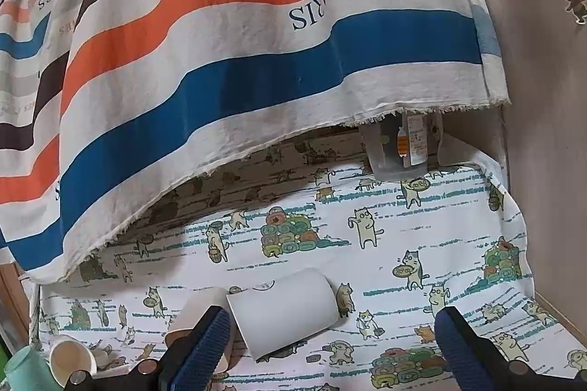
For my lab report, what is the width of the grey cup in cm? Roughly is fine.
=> 7 cm
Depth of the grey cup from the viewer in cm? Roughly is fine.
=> 28 cm
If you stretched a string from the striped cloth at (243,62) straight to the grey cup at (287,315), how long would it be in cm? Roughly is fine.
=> 28 cm
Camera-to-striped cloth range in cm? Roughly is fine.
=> 25 cm
